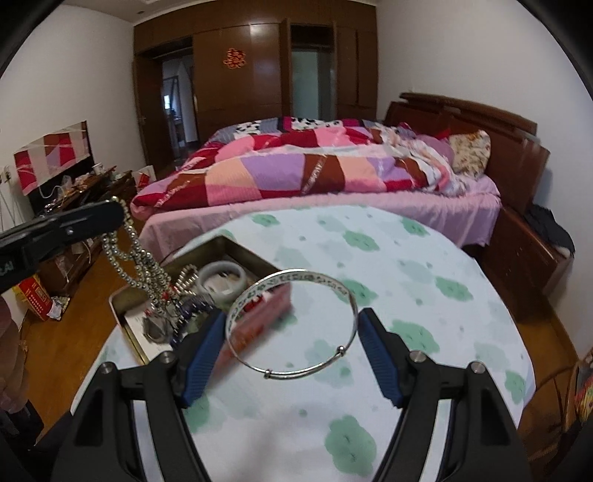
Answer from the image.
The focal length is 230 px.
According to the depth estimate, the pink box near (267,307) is 9.7 inches from the camera.
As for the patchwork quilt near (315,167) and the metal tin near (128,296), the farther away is the patchwork quilt.
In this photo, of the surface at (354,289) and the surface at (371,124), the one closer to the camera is the surface at (354,289).
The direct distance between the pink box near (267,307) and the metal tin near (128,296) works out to 7.6 inches.
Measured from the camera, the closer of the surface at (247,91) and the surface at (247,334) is the surface at (247,334).
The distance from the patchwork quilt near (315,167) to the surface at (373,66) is 120.0 inches.
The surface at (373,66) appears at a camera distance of 92.1 inches.
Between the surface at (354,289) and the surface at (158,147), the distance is 155.6 inches.
